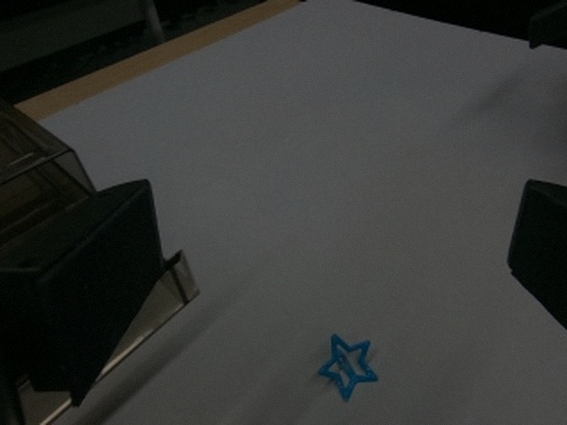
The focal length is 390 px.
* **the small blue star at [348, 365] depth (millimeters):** 201
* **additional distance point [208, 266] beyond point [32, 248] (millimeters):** 191
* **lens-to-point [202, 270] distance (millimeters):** 255
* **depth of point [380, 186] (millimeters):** 293
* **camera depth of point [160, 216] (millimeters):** 294
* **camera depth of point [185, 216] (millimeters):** 291
